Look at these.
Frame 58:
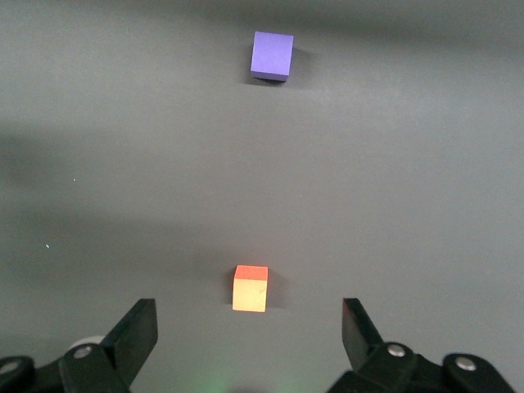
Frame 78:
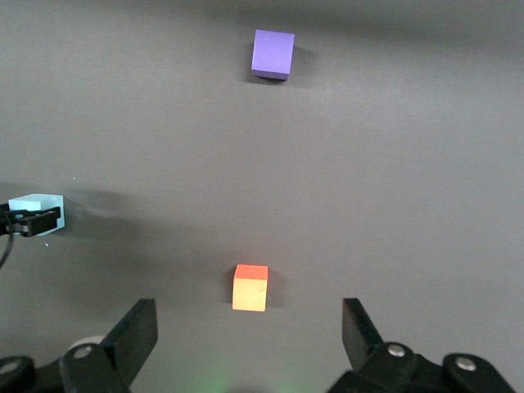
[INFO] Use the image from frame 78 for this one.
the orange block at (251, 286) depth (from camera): 0.57m
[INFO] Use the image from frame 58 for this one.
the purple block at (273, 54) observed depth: 0.50m
